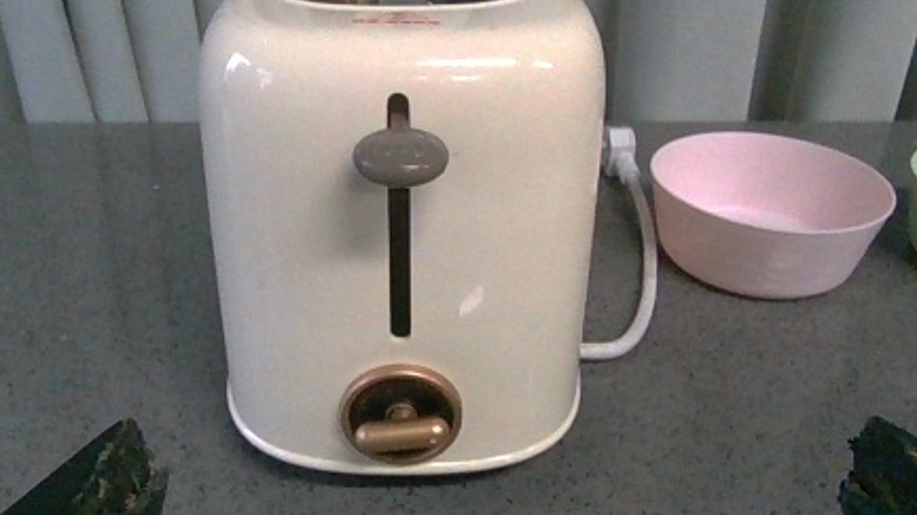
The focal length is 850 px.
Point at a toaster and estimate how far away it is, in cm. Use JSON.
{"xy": [403, 145], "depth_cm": 21.0}
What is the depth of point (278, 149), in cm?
23.4
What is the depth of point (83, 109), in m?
0.609
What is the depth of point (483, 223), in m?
0.242
